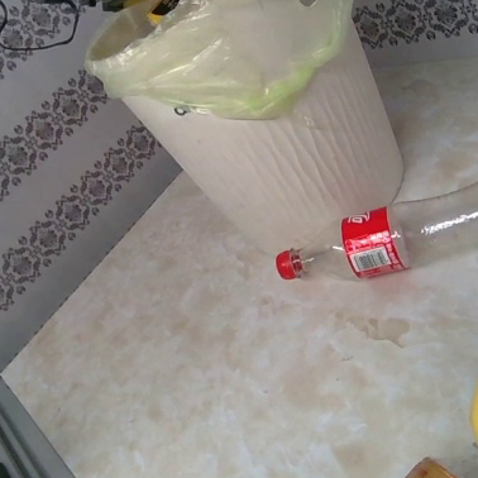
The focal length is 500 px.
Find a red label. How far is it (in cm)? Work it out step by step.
Position in the image: (372, 254)
Edges: (361, 215), (380, 273)
Span in the image = √((380 − 361)² + (273 − 215)²) = 61 px
Real span ≈ 5.7 cm
Distance from the camera = focal length × real span / span in the image = 500 × 5.7 / 61 = 46.7 cm
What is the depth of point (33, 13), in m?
0.774
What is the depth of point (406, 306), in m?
0.453
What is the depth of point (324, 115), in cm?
45.7
